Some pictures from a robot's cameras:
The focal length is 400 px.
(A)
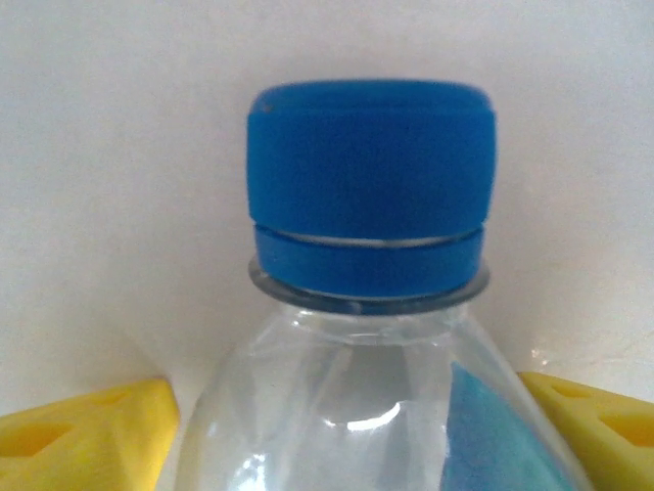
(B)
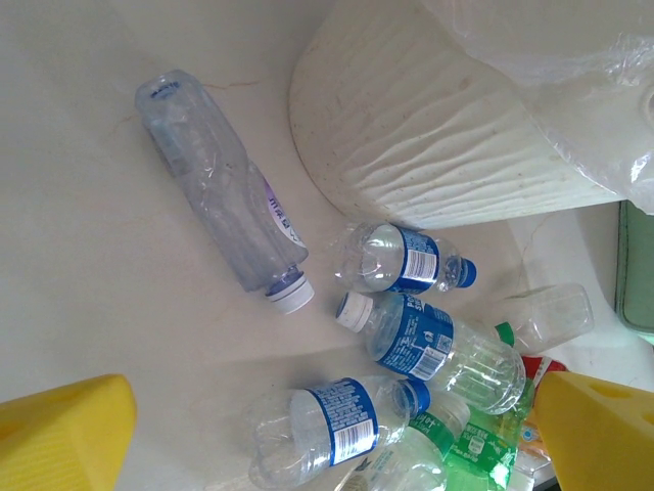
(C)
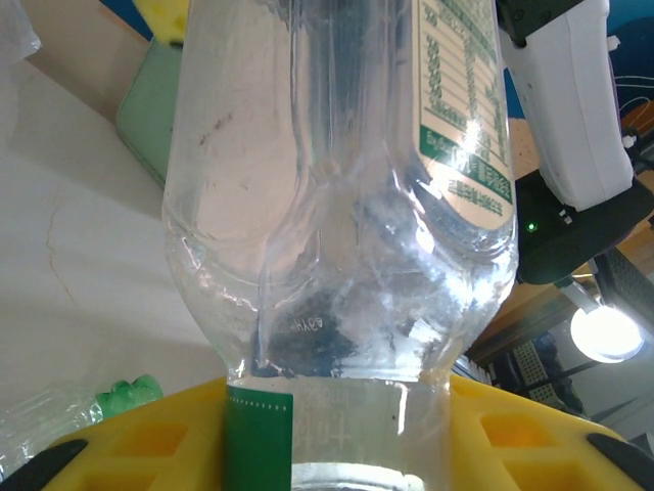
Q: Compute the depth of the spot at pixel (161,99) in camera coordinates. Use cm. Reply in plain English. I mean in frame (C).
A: The range from the camera to the spot at pixel (161,99) is 58.2 centimeters.
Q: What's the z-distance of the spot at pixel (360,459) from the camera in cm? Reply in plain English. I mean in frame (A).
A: Looking through the camera, the spot at pixel (360,459) is about 7.4 centimeters away.
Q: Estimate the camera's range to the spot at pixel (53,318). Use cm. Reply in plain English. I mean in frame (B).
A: The spot at pixel (53,318) is at a depth of 25.0 centimeters.
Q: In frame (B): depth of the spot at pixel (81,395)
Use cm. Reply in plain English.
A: Looking through the camera, the spot at pixel (81,395) is about 8.0 centimeters away.
